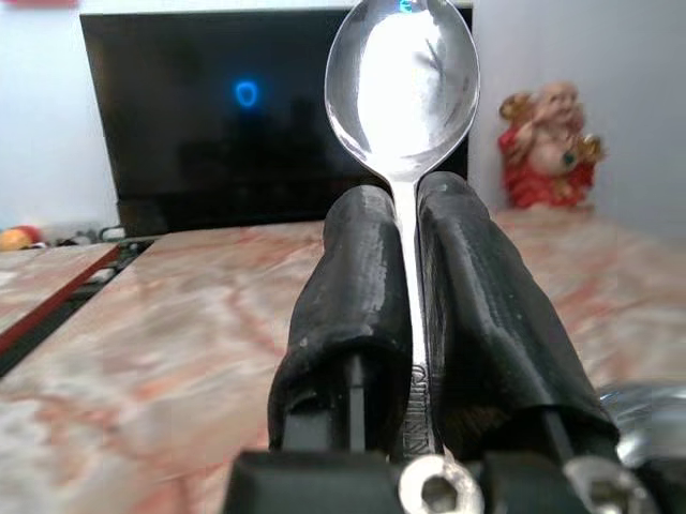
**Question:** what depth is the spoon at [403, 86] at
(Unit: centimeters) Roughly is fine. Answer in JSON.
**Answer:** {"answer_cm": 11}

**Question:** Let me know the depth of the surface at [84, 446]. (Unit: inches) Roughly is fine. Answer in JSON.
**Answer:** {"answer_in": 12}

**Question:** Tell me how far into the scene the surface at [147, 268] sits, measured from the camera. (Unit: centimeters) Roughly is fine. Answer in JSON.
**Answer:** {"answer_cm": 70}

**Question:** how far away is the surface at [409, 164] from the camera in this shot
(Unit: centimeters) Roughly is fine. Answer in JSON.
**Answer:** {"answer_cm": 11}

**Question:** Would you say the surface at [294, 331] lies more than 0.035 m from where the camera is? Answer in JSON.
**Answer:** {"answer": true}

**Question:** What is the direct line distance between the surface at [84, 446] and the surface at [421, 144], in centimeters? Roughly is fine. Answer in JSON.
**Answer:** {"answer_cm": 33}

